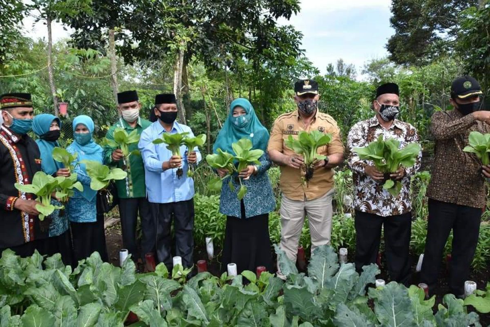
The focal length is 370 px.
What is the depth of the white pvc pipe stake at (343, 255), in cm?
363.9
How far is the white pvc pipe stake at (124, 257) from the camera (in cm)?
362.7
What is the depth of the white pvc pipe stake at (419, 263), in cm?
353.4
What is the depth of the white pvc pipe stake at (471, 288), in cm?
291.6
